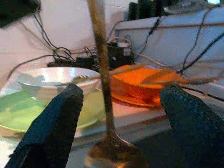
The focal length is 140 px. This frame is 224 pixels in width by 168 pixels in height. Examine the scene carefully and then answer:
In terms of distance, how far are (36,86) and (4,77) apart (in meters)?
0.56

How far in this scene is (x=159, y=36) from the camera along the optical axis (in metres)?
0.57

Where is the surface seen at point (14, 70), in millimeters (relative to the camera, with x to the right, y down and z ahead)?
(-435, -52, 633)

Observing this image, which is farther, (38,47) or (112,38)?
(112,38)

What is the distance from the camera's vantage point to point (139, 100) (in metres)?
0.34

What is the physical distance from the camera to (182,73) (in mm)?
463

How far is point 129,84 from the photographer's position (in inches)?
12.29

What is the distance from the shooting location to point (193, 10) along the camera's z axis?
1.342 feet

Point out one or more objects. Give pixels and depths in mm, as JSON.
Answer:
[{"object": "brownish metal spoon", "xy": [103, 70], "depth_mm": 82}]

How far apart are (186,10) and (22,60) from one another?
69.1cm

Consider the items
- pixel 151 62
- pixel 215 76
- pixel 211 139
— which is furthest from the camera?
pixel 151 62

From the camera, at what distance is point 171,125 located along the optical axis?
0.280 ft

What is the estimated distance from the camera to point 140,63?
0.66 m

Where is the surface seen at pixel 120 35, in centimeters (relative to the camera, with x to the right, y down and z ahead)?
(5.6, -28.2, 84.5)

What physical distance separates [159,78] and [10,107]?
37.4cm

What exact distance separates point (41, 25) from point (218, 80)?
2.381ft

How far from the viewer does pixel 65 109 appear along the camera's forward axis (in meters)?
0.07

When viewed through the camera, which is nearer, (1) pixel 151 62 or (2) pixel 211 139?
(2) pixel 211 139
